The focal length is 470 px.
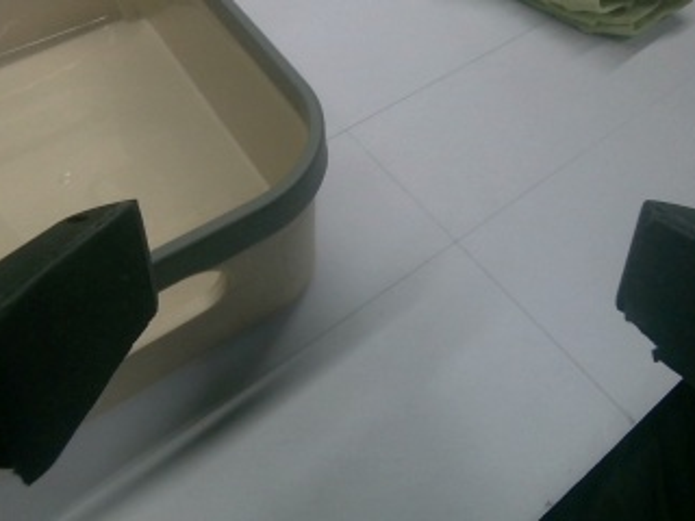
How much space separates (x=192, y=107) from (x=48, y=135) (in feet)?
0.263

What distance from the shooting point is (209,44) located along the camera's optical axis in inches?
8.61

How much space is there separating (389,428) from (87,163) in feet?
0.683

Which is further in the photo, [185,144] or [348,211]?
[185,144]

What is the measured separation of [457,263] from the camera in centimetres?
22.6

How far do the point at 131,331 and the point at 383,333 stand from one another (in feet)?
0.455

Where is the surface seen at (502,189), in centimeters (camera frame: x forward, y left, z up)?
(24.7, -8.2, 3.7)

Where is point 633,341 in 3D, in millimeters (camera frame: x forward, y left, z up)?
(205, -126, -36)

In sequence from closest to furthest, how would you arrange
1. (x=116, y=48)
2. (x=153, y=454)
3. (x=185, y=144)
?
(x=153, y=454) < (x=185, y=144) < (x=116, y=48)

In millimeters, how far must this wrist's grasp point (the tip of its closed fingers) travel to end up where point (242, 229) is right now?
47

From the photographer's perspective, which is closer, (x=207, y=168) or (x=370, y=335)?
(x=370, y=335)

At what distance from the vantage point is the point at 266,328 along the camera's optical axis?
210 mm

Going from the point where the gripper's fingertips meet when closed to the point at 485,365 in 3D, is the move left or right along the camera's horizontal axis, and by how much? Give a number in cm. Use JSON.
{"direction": "right", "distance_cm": 5.3}

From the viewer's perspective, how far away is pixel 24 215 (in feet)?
0.782

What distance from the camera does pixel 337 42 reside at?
0.306 meters

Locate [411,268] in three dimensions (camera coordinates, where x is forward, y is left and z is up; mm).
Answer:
(224, -31, -4)

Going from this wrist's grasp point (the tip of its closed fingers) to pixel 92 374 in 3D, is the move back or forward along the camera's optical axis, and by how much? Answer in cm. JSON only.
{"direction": "back", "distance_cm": 3.5}

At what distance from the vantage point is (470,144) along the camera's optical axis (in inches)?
10.32

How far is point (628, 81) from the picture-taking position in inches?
11.26

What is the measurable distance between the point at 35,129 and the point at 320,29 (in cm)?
18.3

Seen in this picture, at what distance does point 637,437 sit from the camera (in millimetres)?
187

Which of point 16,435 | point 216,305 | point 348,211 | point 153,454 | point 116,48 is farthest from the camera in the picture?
point 116,48

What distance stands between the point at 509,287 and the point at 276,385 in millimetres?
114

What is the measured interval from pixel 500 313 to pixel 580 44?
206mm

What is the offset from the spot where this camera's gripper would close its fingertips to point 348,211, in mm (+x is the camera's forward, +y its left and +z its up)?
(133, 6, 20)

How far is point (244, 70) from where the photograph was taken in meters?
0.193

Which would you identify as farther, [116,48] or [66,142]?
[116,48]
